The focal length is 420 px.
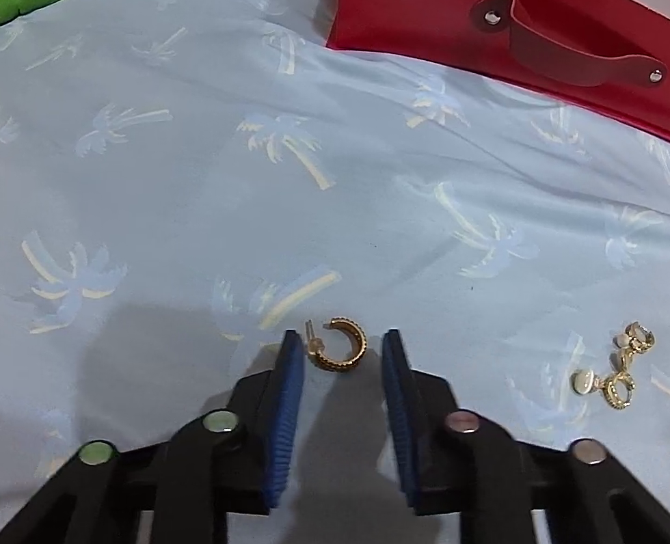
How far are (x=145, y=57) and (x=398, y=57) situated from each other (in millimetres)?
160

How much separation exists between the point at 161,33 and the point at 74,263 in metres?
0.19

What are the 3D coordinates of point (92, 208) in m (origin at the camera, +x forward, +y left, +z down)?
(0.153, 0.101, -0.024)

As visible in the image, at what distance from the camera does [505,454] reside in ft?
0.22

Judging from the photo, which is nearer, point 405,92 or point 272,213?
point 272,213

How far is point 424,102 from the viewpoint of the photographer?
215 mm

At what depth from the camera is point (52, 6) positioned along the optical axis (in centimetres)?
26.5

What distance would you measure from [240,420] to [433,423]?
0.130ft

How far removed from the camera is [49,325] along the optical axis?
123 millimetres

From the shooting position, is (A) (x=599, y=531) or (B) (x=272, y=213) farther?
(B) (x=272, y=213)

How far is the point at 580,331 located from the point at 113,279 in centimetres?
17.9

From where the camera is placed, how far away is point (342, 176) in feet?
0.58

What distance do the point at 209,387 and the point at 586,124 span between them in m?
0.26

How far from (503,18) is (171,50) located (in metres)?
0.21

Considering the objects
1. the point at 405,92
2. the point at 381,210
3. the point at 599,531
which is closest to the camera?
the point at 599,531

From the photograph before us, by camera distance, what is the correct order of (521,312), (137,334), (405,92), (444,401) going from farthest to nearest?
1. (405,92)
2. (521,312)
3. (137,334)
4. (444,401)

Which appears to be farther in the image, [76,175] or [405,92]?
[405,92]

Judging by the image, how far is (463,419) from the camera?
0.261ft

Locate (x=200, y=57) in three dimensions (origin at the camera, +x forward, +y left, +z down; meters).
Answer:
(0.223, 0.083, -0.129)

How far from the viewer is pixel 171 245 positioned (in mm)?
149

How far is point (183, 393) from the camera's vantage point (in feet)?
0.39

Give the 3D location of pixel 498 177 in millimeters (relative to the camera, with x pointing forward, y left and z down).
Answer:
(186, -78, -44)

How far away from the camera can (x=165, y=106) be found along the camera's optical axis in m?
0.19
